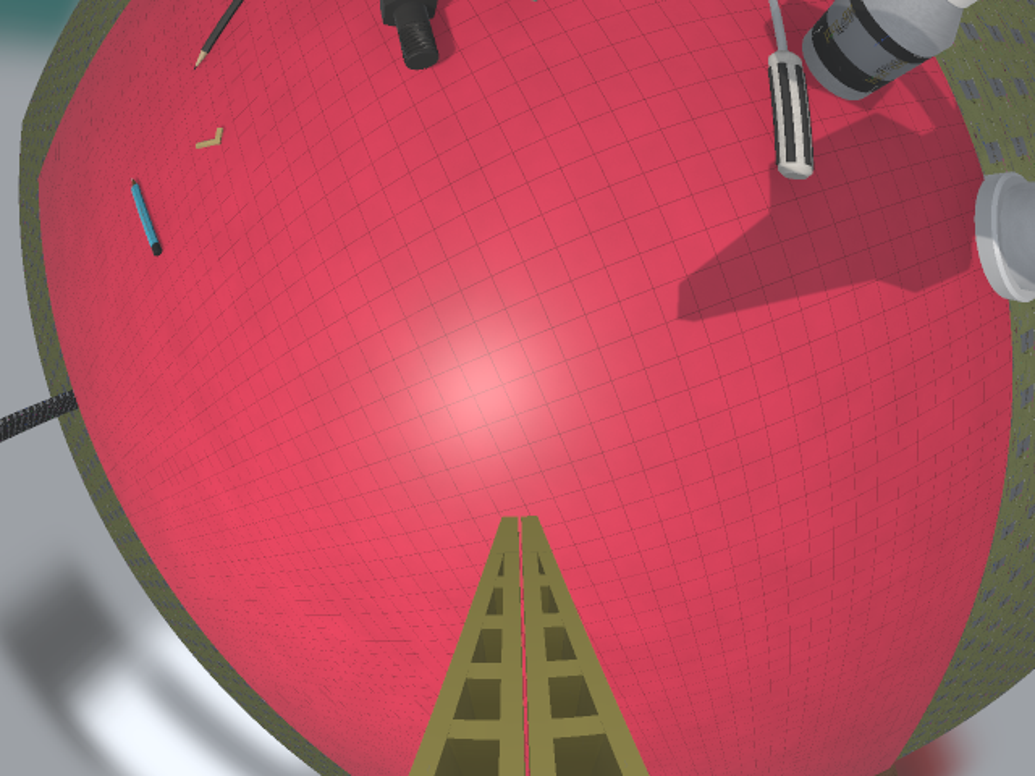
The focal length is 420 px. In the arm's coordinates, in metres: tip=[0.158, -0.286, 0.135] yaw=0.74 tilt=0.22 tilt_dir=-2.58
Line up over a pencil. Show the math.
Pencil: at (146, 219)
Spot straight below the gripper: (568, 391)
Offset right in the picture ≈ -0.378 m
Offset up in the picture ≈ 0.158 m
Picture right, in the arm's axes = (cos(yaw), sin(yaw)) = (cos(0.74), sin(0.74)) = (0.738, 0.674)
Picture up, in the arm's axes = (-sin(yaw), cos(yaw)) = (-0.674, 0.738)
Move = offset right × picture right + offset up × picture up = -0.378 × (0.738, 0.674) + 0.158 × (-0.674, 0.738) = (-0.385, -0.138) m
Goal = tip + move = (0.158, -0.286) + (-0.385, -0.138) = (-0.227, -0.424) m
Length of the move = √((-0.385)² + (-0.138)²) = 0.409 m
Lined up before moving (within 0.02 m)? 0.409 ≥ 0.02, so no
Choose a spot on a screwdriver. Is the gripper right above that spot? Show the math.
Screwdriver: at (789, 107)
Spot straight below the gripper: (568, 391)
Offset right in the picture ≈ 0.119 m
Offset up in the picture ≈ 0.157 m
Picture right, in the arm's axes = (cos(yaw), sin(yaw)) = (cos(0.74), sin(0.74)) = (0.738, 0.674)
Picture up, in the arm's axes = (-sin(yaw), cos(yaw)) = (-0.674, 0.738)
Move = offset right × picture right + offset up × picture up = 0.119 × (0.738, 0.674) + 0.157 × (-0.674, 0.738) = (-0.018, 0.196) m
Goal = tip + move = (0.158, -0.286) + (-0.018, 0.196) = (0.140, -0.090) m
Length of the move = √((-0.018)² + 0.196²) = 0.197 m
Lined up (within 0.02 m)? 0.197 ≥ 0.02, so no
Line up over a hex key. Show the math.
Hex key: at (211, 141)
Spot straight below the gripper: (568, 391)
Offset right in the picture ≈ -0.270 m
Offset up in the picture ≈ 0.199 m
Picture right, in the arm's axes = (cos(yaw), sin(yaw)) = (cos(0.74), sin(0.74)) = (0.738, 0.674)
Picture up, in the arm's axes = (-sin(yaw), cos(yaw)) = (-0.674, 0.738)
Move = offset right × picture right + offset up × picture up = -0.270 × (0.738, 0.674) + 0.199 × (-0.674, 0.738) = (-0.333, -0.035) m
Goal = tip + move = (0.158, -0.286) + (-0.333, -0.035) = (-0.175, -0.321) m
Length of the move = √((-0.333)² + (-0.035)²) = 0.335 m
Lined up before moving (within 0.02 m)? 0.335 ≥ 0.02, so no
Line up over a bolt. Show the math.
Bolt: at (413, 29)
Spot straight below the gripper: (568, 391)
Offset right in the picture ≈ -0.075 m
Offset up in the picture ≈ 0.211 m
Picture right, in the arm's axes = (cos(yaw), sin(yaw)) = (cos(0.74), sin(0.74)) = (0.738, 0.674)
Picture up, in the arm's axes = (-sin(yaw), cos(yaw)) = (-0.674, 0.738)
Move = offset right × picture right + offset up × picture up = -0.075 × (0.738, 0.674) + 0.211 × (-0.674, 0.738) = (-0.198, 0.105) m
Goal = tip + move = (0.158, -0.286) + (-0.198, 0.105) = (-0.040, -0.181) m
Length of the move = √((-0.198)² + 0.105²) = 0.224 m
Lined up before moving (within 0.02 m)? 0.224 ≥ 0.02, so no
